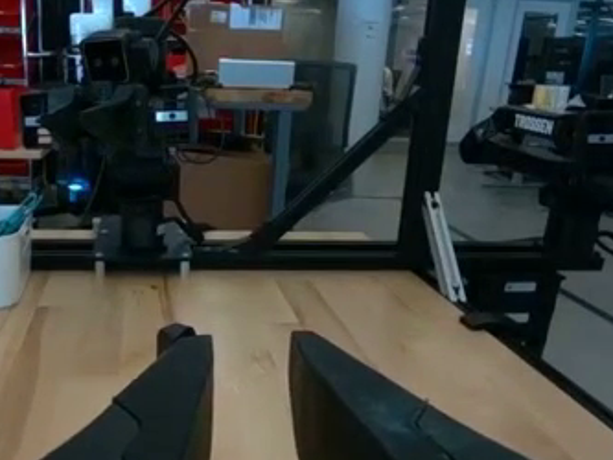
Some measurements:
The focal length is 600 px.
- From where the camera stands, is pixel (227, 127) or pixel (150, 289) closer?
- That's pixel (150, 289).
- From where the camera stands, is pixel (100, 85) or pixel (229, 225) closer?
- That's pixel (100, 85).
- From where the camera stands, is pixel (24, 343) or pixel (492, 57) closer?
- That's pixel (24, 343).
